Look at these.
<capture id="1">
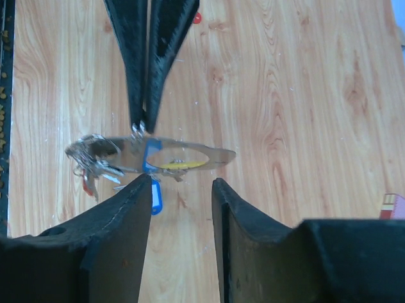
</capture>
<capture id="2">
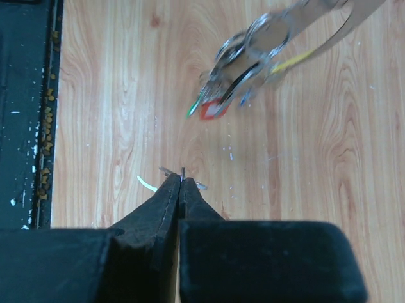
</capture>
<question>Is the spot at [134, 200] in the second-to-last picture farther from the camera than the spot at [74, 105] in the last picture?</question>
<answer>no</answer>
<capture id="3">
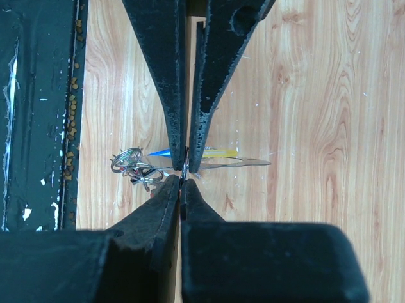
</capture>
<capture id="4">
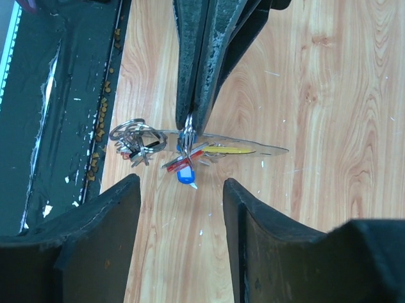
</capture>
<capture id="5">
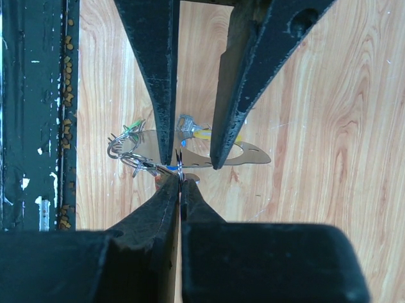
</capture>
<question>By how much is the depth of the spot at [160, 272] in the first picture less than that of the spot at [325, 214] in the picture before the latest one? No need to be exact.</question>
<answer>5 centimetres</answer>
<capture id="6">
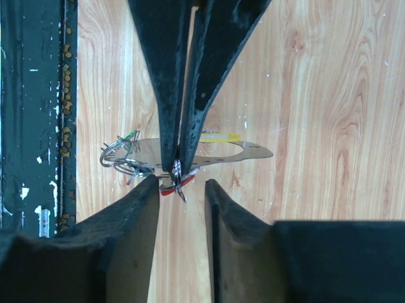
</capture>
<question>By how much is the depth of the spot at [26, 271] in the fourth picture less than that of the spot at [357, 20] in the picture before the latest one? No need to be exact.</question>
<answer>32 centimetres</answer>
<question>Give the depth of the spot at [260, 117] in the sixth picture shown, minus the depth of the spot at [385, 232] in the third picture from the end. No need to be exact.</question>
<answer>33 centimetres</answer>
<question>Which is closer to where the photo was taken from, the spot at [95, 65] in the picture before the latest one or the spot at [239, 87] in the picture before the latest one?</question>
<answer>the spot at [239, 87] in the picture before the latest one</answer>
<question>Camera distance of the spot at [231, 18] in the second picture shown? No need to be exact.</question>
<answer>36 centimetres</answer>
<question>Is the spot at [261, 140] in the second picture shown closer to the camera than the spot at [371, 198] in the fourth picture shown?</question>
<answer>yes</answer>
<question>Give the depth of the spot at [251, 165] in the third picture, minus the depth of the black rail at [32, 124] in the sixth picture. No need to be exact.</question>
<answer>8 centimetres</answer>
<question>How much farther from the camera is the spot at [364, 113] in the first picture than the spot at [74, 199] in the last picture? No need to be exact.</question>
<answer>18 centimetres</answer>
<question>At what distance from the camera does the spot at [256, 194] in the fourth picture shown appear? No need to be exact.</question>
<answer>38 centimetres</answer>
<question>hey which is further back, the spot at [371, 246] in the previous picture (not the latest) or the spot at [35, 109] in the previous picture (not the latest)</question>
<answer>the spot at [371, 246] in the previous picture (not the latest)</answer>
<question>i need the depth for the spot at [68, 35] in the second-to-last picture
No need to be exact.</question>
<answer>31 centimetres</answer>
